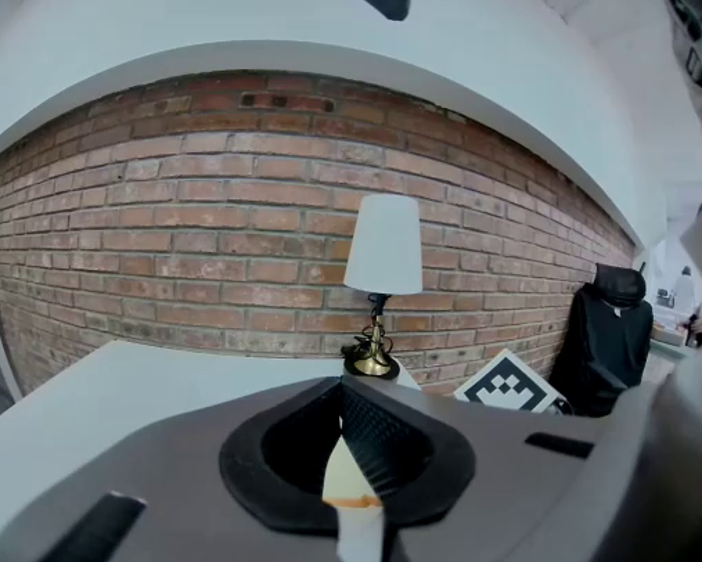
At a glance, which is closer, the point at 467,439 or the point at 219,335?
the point at 467,439

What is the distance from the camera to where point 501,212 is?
55.8 cm

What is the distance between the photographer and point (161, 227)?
0.369m

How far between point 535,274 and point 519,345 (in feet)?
0.903

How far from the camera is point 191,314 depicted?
41.4 centimetres

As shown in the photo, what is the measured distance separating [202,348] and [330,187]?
1.610 feet

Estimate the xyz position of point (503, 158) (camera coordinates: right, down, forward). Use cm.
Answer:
(48.8, -39.0, 53.0)

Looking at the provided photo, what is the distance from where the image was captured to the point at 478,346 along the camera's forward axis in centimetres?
61.2

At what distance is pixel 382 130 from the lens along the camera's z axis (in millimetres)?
444

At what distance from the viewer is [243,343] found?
17.81 inches

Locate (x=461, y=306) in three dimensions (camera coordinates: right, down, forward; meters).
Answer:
(0.323, 0.074, 0.570)

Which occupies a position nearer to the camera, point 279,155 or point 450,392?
point 279,155

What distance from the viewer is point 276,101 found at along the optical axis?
379 mm

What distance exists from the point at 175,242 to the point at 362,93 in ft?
1.876

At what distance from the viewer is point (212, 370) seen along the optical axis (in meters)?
0.379

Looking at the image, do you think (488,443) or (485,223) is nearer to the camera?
(488,443)

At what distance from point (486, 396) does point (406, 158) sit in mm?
515
